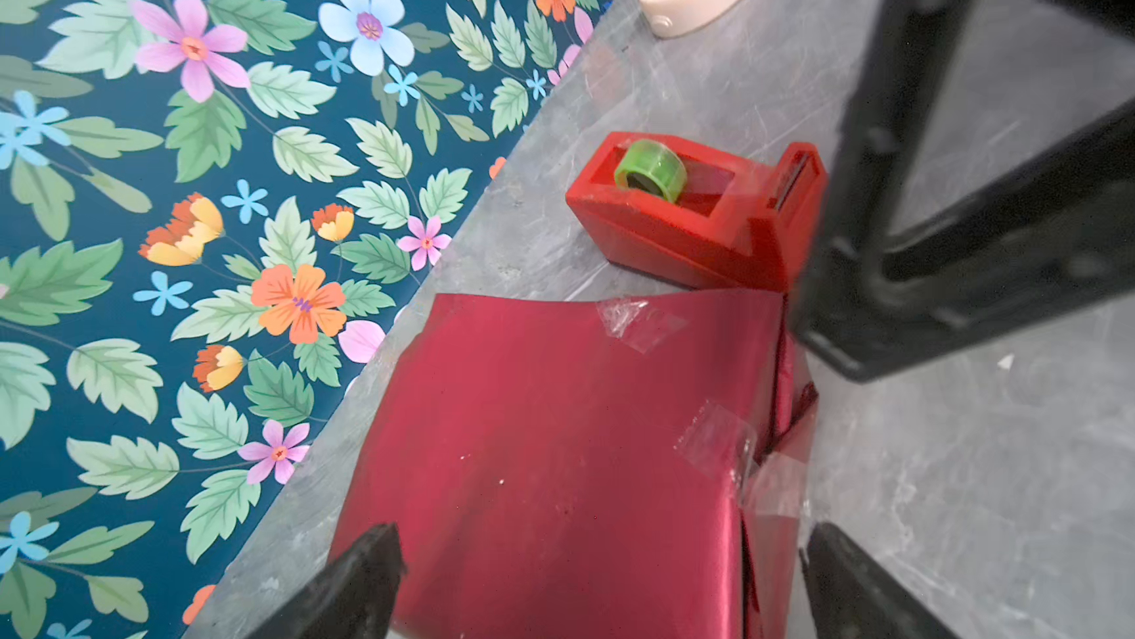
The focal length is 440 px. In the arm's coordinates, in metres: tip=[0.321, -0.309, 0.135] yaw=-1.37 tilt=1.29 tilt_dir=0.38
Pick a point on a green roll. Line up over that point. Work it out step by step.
Green roll: at (647, 170)
Spot straight below the gripper: (672, 589)
Offset right in the image ≈ 0.009 m (as if seen from straight overhead; perspective puts the point's pixel left of the landing spot)
Offset up in the image ≈ 0.185 m
Image right, in the arm's axes = (cos(yaw), sin(yaw)) = (cos(-1.37), sin(-1.37)) = (0.199, -0.980)
Image up, in the arm's axes = (-sin(yaw), cos(yaw)) = (0.980, 0.199)
Move = offset right * image right + offset up * image up = 0.009 * (0.199, -0.980) + 0.185 * (0.980, 0.199) = (0.183, 0.028) m
Target = tip + move = (0.321, -0.309) + (0.183, 0.028) = (0.504, -0.281) m
Distance to move = sqrt(0.183^2 + 0.028^2) = 0.185 m
Already lined up (within 0.02 m)? 0.185 >= 0.02, so no
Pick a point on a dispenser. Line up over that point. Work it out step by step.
Dispenser: at (690, 227)
Spot straight below the gripper: (672, 589)
Offset right in the image ≈ 0.021 m
Offset up in the image ≈ 0.152 m
Image right, in the arm's axes = (cos(yaw), sin(yaw)) = (cos(-1.37), sin(-1.37)) = (0.199, -0.980)
Image up, in the arm's axes = (-sin(yaw), cos(yaw)) = (0.980, 0.199)
Move = offset right * image right + offset up * image up = 0.021 * (0.199, -0.980) + 0.152 * (0.980, 0.199) = (0.153, 0.010) m
Target = tip + move = (0.321, -0.309) + (0.153, 0.010) = (0.474, -0.299) m
Distance to move = sqrt(0.153^2 + 0.010^2) = 0.153 m
Already lined up (within 0.02 m)? 0.153 >= 0.02, so no
